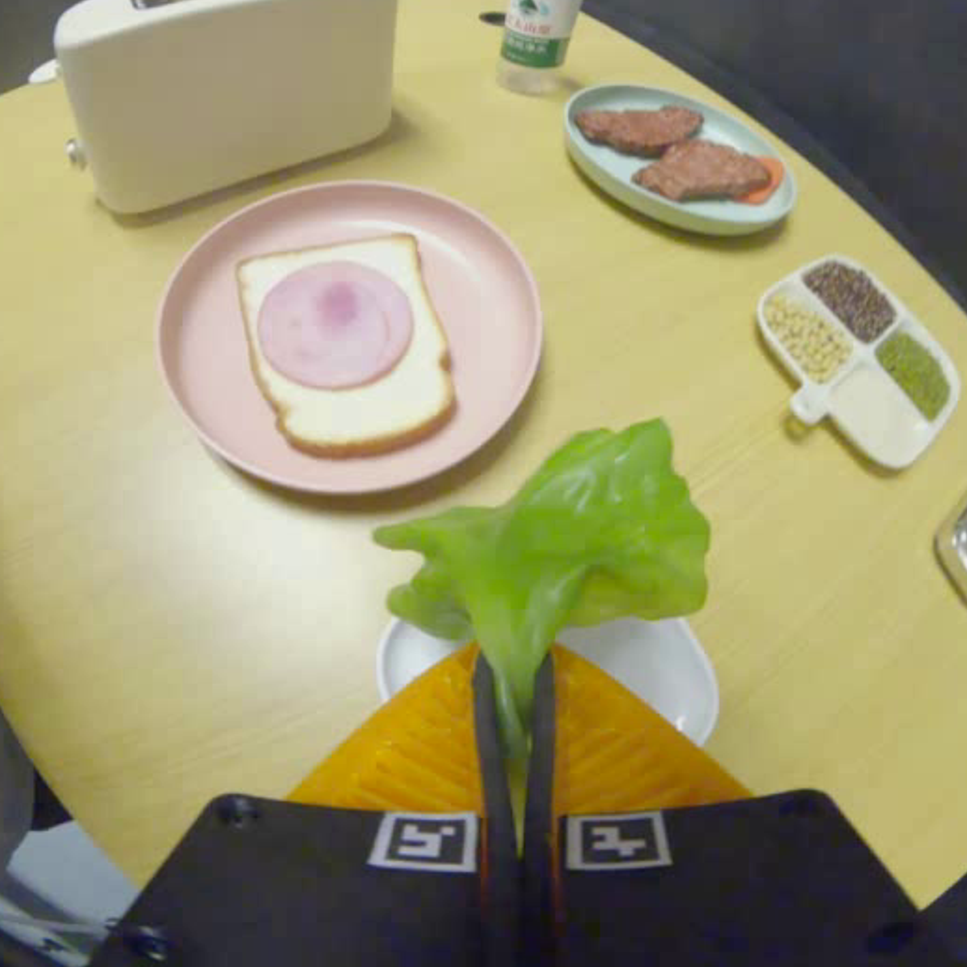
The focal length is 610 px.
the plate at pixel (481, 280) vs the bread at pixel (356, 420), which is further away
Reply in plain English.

It would be the plate.

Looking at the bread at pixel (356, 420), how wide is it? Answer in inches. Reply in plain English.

I'd say 3.8 in.

